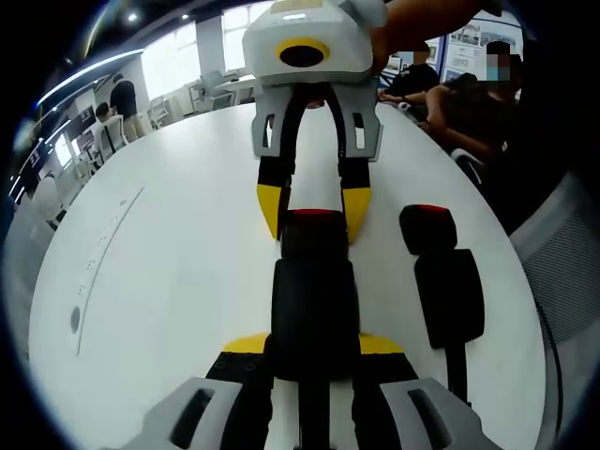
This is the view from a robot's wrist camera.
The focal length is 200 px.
Between the surface at (173, 228) and the surface at (303, 158), which is at greater depth? Answer: The surface at (303, 158) is further away.
In terms of distance to the camera, which is greater: the surface at (272, 331) or the surface at (185, 97)? Answer: The surface at (185, 97) sits farther back.
What distance separates the surface at (218, 338) from the camera? A rough figure will do. Answer: Maybe 5 in.
At what distance from the camera does the surface at (206, 101) appear? A rough figure will do. Answer: It's roughly 106 in from the lens.
distance from camera to the surface at (293, 238)? A rough figure will do. Answer: The camera is 6 in from the surface at (293, 238).
Distance of the surface at (303, 158) relative to the surface at (185, 97)? A rough figure will do. Answer: Close to 170 in.
